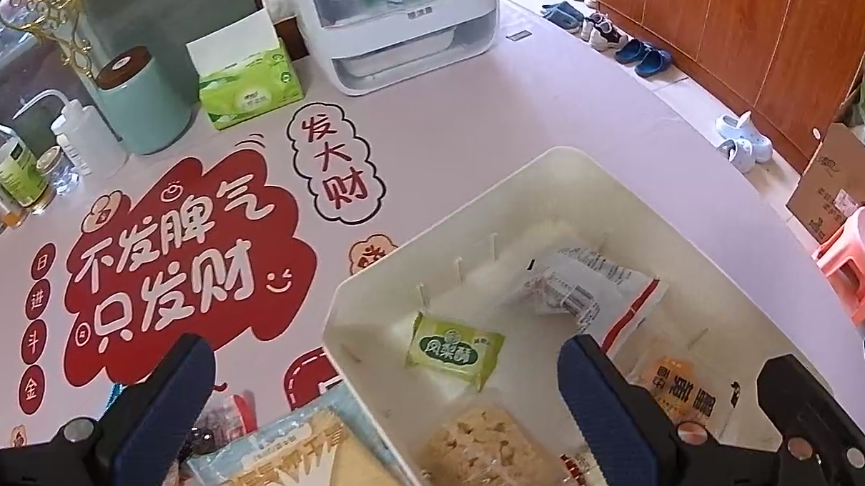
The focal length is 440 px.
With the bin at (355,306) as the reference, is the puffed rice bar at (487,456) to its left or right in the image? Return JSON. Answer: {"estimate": "right"}
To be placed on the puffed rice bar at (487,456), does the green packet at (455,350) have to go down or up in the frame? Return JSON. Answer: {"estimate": "down"}
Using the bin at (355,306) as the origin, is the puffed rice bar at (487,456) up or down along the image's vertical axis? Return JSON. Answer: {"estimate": "down"}
